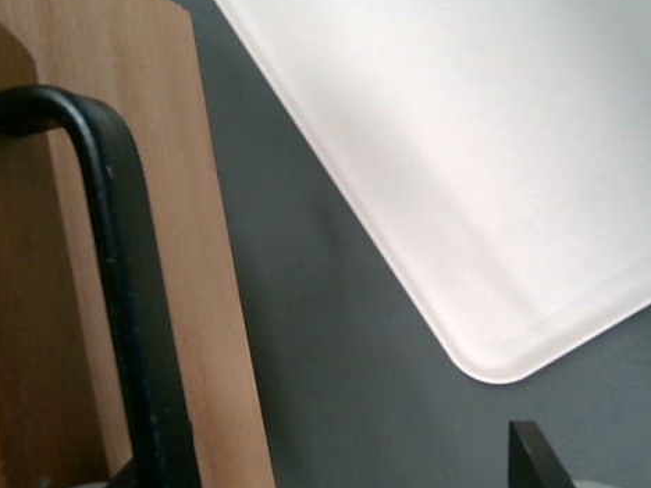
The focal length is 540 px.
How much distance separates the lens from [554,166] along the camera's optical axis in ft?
1.078

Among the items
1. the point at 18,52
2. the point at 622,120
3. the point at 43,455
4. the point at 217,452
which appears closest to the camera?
the point at 43,455

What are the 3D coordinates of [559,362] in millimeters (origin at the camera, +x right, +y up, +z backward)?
(153, -77, -336)

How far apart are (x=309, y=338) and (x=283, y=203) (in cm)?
10.0

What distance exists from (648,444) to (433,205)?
0.678 ft

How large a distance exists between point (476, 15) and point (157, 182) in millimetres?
241

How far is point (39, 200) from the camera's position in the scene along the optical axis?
0.479 ft

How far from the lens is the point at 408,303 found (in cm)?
36.7

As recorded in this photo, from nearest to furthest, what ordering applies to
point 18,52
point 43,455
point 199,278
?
point 43,455, point 18,52, point 199,278

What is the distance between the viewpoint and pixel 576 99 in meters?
0.322

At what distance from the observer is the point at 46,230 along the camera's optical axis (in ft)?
0.479

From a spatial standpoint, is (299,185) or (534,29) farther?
(299,185)

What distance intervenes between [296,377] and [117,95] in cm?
25.5

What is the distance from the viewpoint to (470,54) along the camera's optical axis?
342 mm

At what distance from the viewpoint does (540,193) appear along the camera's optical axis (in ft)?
1.090

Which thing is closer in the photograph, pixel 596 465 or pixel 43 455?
pixel 43 455

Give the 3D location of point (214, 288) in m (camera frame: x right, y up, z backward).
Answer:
(-0.047, -0.019, -0.237)

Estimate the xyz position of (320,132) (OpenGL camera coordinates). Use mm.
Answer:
(-3, 78, -379)

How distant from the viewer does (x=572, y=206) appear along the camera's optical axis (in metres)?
0.326

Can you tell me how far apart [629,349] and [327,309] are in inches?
7.97

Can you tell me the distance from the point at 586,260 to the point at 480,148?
99mm

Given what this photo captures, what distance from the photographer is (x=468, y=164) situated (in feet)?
1.136

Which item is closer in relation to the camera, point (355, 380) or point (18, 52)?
point (18, 52)
